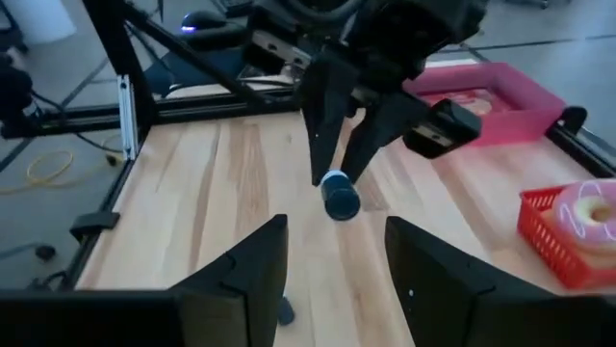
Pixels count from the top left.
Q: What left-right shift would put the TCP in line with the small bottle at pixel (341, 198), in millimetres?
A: 6 to the right
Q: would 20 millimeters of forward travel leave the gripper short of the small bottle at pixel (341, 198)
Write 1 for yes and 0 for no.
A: 1
